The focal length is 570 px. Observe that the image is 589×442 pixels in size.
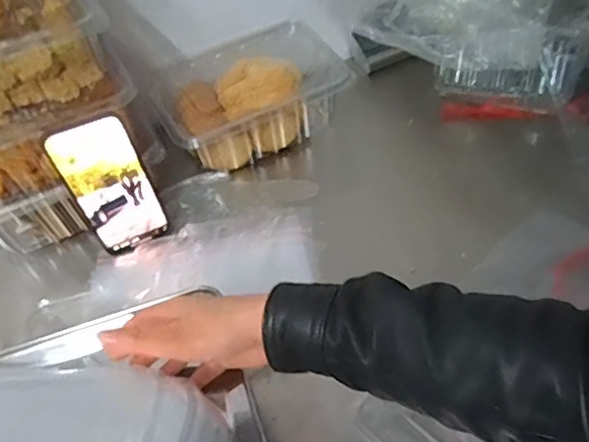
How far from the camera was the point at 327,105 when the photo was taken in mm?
778

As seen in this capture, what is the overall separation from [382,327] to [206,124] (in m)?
0.49

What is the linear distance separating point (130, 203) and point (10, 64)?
0.17m

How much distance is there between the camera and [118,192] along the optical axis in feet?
2.18

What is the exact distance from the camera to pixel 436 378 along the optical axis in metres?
0.32

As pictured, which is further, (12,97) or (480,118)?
(480,118)

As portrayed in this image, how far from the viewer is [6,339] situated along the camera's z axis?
2.185 feet

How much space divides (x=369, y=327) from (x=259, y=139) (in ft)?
1.50

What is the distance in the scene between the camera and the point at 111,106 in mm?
647

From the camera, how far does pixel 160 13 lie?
0.76 m

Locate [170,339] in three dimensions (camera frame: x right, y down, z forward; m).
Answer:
(-0.078, 0.077, 0.373)

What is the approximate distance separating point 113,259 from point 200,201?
12.1 cm

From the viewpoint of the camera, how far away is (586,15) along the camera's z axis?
0.72 metres

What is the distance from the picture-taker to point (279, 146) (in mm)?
781

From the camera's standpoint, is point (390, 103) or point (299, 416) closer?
point (299, 416)

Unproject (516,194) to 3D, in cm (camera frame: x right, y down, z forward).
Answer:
(31.9, -3.9, 78.5)

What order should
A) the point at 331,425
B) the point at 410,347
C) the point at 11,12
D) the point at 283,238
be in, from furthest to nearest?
the point at 283,238 → the point at 11,12 → the point at 331,425 → the point at 410,347

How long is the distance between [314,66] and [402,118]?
0.521 feet

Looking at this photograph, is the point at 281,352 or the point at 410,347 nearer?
the point at 410,347

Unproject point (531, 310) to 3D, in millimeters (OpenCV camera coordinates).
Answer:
(139, 52, 313)

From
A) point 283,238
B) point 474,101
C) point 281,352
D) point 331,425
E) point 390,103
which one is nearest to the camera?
point 281,352

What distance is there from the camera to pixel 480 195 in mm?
851

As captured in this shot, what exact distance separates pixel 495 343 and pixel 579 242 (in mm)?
403
